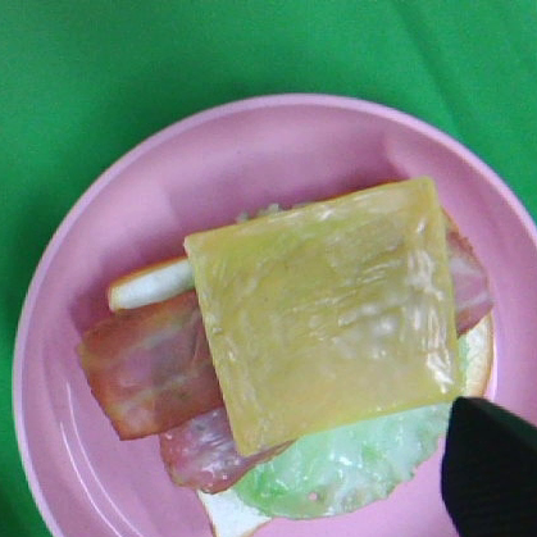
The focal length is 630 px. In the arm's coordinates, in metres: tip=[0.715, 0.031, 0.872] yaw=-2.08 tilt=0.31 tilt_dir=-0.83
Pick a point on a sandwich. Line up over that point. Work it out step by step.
Sandwich: at (292, 358)
Where the gripper would land: (152, 346)
Gap right in the picture ≈ 0.048 m
Gap up in the picture ≈ -0.002 m
Picture right, in the arm's axes = (cos(yaw), sin(yaw)) = (cos(-2.08), sin(-2.08)) = (-0.487, -0.873)
Picture up, in the arm's axes = (-sin(yaw), cos(yaw)) = (0.873, -0.487)
Move = gap right × picture right + gap up × picture up = 0.048 × (-0.487, -0.873) + (-0.002) × (0.873, -0.487) = (-0.025, -0.041) m
New position = tip + move = (0.715, 0.031) + (-0.025, -0.041) = (0.690, -0.010) m
Distance to move = √((-0.025)² + (-0.041)²) = 0.048 m
Already lined up (within 0.02 m)? 0.048 ≥ 0.02, so no
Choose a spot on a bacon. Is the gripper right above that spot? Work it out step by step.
Bacon: at (201, 458)
Where the gripper would land: (152, 346)
Gap right in the picture ≈ 0.019 m
Gap up in the picture ≈ -0.042 m
Picture right, in the arm's axes = (cos(yaw), sin(yaw)) = (cos(-2.08), sin(-2.08)) = (-0.487, -0.873)
Picture up, in the arm's axes = (-sin(yaw), cos(yaw)) = (0.873, -0.487)
Move = gap right × picture right + gap up × picture up = 0.019 × (-0.487, -0.873) + (-0.042) × (0.873, -0.487) = (-0.046, 0.004) m
New position = tip + move = (0.715, 0.031) + (-0.046, 0.004) = (0.669, 0.035) m
Distance to move = √((-0.046)² + 0.004²) = 0.046 m
Lined up (within 0.02 m)? 0.046 ≥ 0.02, so no
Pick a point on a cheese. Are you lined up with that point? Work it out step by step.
Cheese: at (327, 295)
Where the gripper would land: (152, 346)
Gap right in the picture ≈ 0.059 m
Gap up in the picture ≈ 0.021 m
Picture right, in the arm's axes = (cos(yaw), sin(yaw)) = (cos(-2.08), sin(-2.08)) = (-0.487, -0.873)
Picture up, in the arm's axes = (-sin(yaw), cos(yaw)) = (0.873, -0.487)
Move = gap right × picture right + gap up × picture up = 0.059 × (-0.487, -0.873) + 0.021 × (0.873, -0.487) = (-0.010, -0.062) m
New position = tip + move = (0.715, 0.031) + (-0.010, -0.062) = (0.705, -0.031) m
Distance to move = √((-0.010)² + (-0.062)²) = 0.063 m
Lined up (within 0.02 m)? 0.063 ≥ 0.02, so no
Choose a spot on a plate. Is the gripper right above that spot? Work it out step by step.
Plate: at (133, 531)
Where the gripper would land: (152, 346)
Gap right in the picture ≈ -0.005 m
Gap up in the picture ≈ -0.076 m
Picture right, in the arm's axes = (cos(yaw), sin(yaw)) = (cos(-2.08), sin(-2.08)) = (-0.487, -0.873)
Picture up, in the arm's axes = (-sin(yaw), cos(yaw)) = (0.873, -0.487)
Move = gap right × picture right + gap up × picture up = -0.005 × (-0.487, -0.873) + (-0.076) × (0.873, -0.487) = (-0.064, 0.041) m
New position = tip + move = (0.715, 0.031) + (-0.064, 0.041) = (0.651, 0.072) m
Distance to move = √((-0.064)² + 0.041²) = 0.076 m
Lined up (within 0.02 m)? 0.076 ≥ 0.02, so no
